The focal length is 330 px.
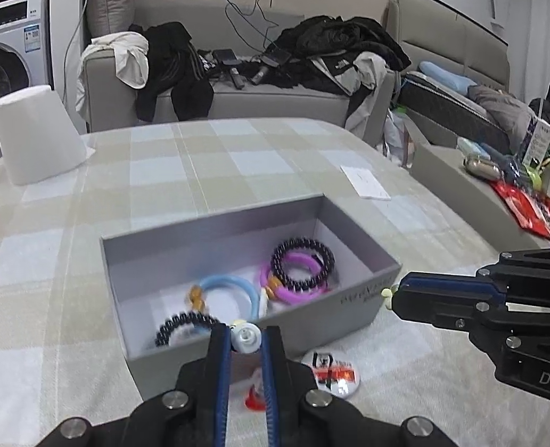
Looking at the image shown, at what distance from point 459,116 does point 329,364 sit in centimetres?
194.0

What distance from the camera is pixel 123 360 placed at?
187mm

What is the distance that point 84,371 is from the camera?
173mm

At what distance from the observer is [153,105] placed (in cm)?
105.1

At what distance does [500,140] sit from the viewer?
4.644ft

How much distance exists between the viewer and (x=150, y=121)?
107.5 centimetres

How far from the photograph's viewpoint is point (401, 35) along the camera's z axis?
1.91 m

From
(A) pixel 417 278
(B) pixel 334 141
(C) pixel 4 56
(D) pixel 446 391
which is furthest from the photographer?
(C) pixel 4 56

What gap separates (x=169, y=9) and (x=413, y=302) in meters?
1.77

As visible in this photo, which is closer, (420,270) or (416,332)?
(416,332)

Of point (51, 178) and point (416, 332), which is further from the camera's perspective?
point (51, 178)

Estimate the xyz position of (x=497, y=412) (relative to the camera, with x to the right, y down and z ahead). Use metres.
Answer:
(0.183, 0.140, 0.184)

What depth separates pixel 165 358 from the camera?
13.8cm

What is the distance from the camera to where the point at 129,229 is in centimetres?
29.9

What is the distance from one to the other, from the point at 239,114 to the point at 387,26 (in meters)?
1.56

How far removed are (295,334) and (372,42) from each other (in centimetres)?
154.4

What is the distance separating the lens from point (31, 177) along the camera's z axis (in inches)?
13.59

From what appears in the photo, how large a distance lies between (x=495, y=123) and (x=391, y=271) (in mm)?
1802

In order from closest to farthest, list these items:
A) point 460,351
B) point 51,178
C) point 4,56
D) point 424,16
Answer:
1. point 460,351
2. point 51,178
3. point 4,56
4. point 424,16

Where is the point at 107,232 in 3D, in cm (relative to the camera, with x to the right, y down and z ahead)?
(-16.2, 0.6, 29.1)

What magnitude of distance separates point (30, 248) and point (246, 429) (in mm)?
260

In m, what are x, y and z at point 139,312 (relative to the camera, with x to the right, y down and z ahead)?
(-0.099, 0.065, 0.221)

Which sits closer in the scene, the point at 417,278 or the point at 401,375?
the point at 417,278
